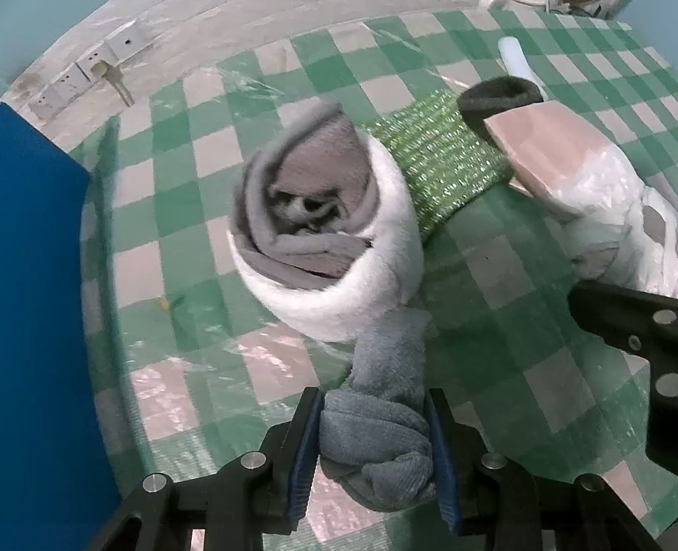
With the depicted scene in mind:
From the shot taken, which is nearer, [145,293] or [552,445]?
[552,445]

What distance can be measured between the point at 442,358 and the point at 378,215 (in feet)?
0.245

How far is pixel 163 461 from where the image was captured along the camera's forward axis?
126mm

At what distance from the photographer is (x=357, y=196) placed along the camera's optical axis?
0.380ft

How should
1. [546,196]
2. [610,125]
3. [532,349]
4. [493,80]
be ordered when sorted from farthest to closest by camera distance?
[610,125], [493,80], [532,349], [546,196]

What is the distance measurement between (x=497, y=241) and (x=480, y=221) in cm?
1.4

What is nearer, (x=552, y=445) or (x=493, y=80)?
(x=552, y=445)

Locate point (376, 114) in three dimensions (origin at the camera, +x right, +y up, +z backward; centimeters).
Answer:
(2.2, 10.4, -19.9)

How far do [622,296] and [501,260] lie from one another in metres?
0.090

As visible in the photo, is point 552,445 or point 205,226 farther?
point 205,226

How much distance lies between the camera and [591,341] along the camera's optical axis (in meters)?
0.137

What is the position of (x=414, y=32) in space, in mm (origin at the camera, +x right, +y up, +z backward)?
(53, 193, -211)

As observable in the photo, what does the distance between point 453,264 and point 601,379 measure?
0.101 m

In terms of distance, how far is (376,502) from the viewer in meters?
0.083

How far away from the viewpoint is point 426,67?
20.7 centimetres

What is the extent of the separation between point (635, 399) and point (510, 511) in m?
0.136

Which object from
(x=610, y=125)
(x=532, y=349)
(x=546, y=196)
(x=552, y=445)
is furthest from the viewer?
(x=610, y=125)

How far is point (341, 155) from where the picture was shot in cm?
11.0

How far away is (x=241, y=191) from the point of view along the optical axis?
0.117 metres

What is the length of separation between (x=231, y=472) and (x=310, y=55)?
0.254m

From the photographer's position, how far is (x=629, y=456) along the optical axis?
10.2cm

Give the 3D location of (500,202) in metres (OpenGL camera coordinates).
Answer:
(0.090, 0.044, -0.173)

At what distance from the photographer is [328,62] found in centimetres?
21.1
